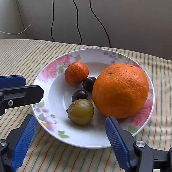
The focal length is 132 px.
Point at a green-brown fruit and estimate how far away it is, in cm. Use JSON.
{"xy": [81, 111], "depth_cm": 15.0}
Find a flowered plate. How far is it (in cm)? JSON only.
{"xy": [97, 134], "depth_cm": 14.4}
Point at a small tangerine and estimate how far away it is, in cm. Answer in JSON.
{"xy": [76, 73], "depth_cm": 19.5}
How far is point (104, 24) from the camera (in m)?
0.405
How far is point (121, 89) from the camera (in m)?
0.126
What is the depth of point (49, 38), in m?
0.540
